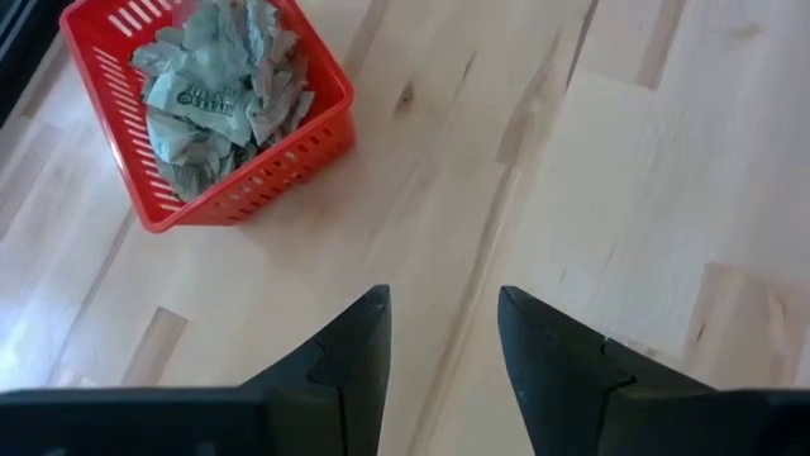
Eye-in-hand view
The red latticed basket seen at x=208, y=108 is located 18 centimetres from the end effector's fingertips.
